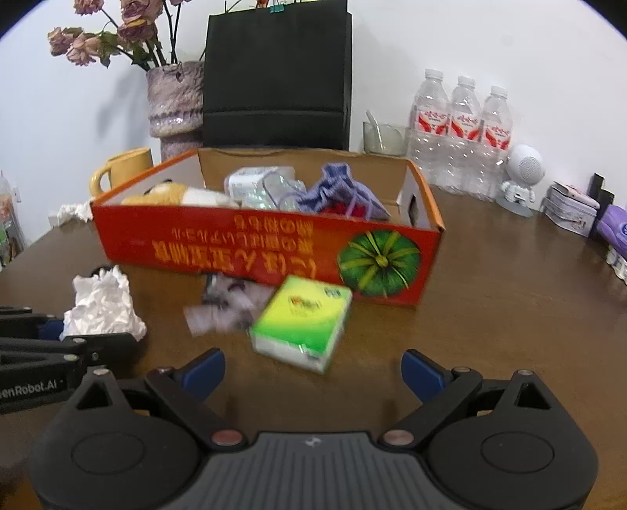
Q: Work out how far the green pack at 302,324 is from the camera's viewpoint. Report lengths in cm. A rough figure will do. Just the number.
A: 18
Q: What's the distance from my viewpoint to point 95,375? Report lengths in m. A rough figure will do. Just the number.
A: 0.07
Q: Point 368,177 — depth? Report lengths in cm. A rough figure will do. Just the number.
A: 38
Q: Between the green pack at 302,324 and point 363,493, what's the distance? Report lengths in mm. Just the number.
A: 142
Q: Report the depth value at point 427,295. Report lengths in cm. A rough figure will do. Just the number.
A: 24
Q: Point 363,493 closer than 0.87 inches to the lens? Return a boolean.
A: False
